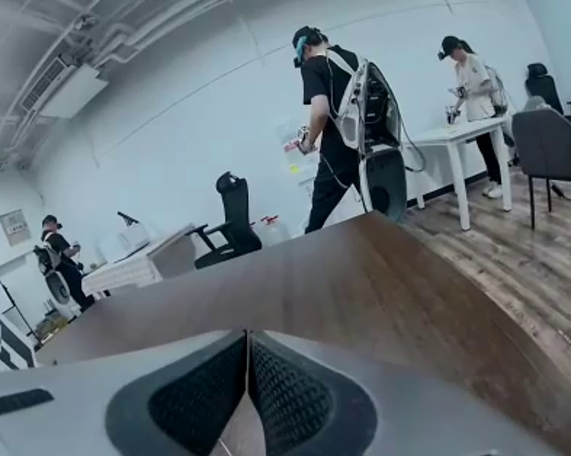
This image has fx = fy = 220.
Operator: Is the distance from the camera to the spot at [433, 304] greater than the distance to the spot at [90, 279]?
a: No b: Yes
Robot: a
Operator: how far is the spot at [247, 121] from the spot at [92, 166] in real life
a: 239 centimetres b: 120 centimetres
Robot: a
Operator: Measure how far the spot at [433, 304] and the spot at [397, 145] are from each other.
a: 27 centimetres b: 111 centimetres c: 54 centimetres
Robot: b
Operator: I want to know how far the spot at [247, 121] is from the camera.
a: 216 centimetres b: 105 centimetres
Robot: a
Operator: Distance from camera: which is greater, the spot at [397, 145] or the spot at [92, 166]?
a: the spot at [92, 166] b: the spot at [397, 145]
Robot: a
Operator: Say the depth of the spot at [307, 192].
a: 79 centimetres b: 220 centimetres c: 156 centimetres d: 111 centimetres
Robot: b
Operator: How far from the camera would you say the spot at [128, 112] is?
a: 217 centimetres b: 104 centimetres
Robot: a
Operator: Can you estimate how far the spot at [307, 192] is from the spot at [128, 112]?
a: 246 centimetres b: 134 centimetres
Robot: a
